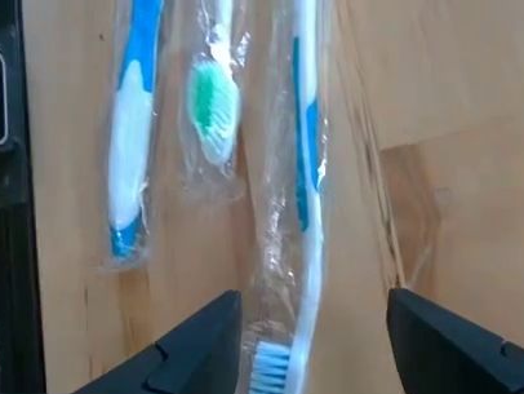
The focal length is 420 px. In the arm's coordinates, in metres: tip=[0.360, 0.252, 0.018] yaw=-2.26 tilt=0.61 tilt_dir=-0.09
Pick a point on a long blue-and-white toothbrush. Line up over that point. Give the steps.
Long blue-and-white toothbrush: at (312, 243)
Spot straight below the gripper: (340, 300)
Error right in the picture ~ -0.008 m
Error up in the picture ~ 0.018 m
Picture right, in the arm's axes = (cos(yaw), sin(yaw)) = (cos(-2.26), sin(-2.26)) = (-0.636, -0.772)
Picture up, in the arm's axes = (-sin(yaw), cos(yaw)) = (0.772, -0.636)
Move = error right * picture right + error up * picture up = -0.008 * (-0.636, -0.772) + 0.018 * (0.772, -0.636) = (0.019, -0.005) m
New position = tip + move = (0.360, 0.252) + (0.019, -0.005) = (0.379, 0.247) m
Distance to move = sqrt(0.019**2 + (-0.005)**2) = 0.01965 m
Lined up before moving (within 0.02 m)? 0.01965 < 0.02, so yes
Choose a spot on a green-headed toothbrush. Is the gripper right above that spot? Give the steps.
Green-headed toothbrush: at (209, 96)
Spot straight below the gripper: (340, 300)
Error right in the picture ~ -0.038 m
Error up in the picture ~ 0.065 m
Picture right, in the arm's axes = (cos(yaw), sin(yaw)) = (cos(-2.26), sin(-2.26)) = (-0.636, -0.772)
Picture up, in the arm's axes = (-sin(yaw), cos(yaw)) = (0.772, -0.636)
Move = error right * picture right + error up * picture up = -0.038 * (-0.636, -0.772) + 0.065 * (0.772, -0.636) = (0.074, -0.012) m
New position = tip + move = (0.360, 0.252) + (0.074, -0.012) = (0.434, 0.240) m
Distance to move = sqrt(0.074**2 + (-0.012)**2) = 0.075 m
Lined up (within 0.02 m)? 0.075 >= 0.02, so no
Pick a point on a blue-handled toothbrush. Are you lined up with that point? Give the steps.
Blue-handled toothbrush: at (129, 123)
Spot straight below the gripper: (340, 300)
Error right in the picture ~ -0.071 m
Error up in the picture ~ 0.062 m
Picture right, in the arm's axes = (cos(yaw), sin(yaw)) = (cos(-2.26), sin(-2.26)) = (-0.636, -0.772)
Picture up, in the arm's axes = (-sin(yaw), cos(yaw)) = (0.772, -0.636)
Move = error right * picture right + error up * picture up = -0.071 * (-0.636, -0.772) + 0.062 * (0.772, -0.636) = (0.093, 0.015) m
New position = tip + move = (0.360, 0.252) + (0.093, 0.015) = (0.453, 0.267) m
Distance to move = sqrt(0.093**2 + 0.015**2) = 0.094 m
Lined up (within 0.02 m)? 0.094 >= 0.02, so no
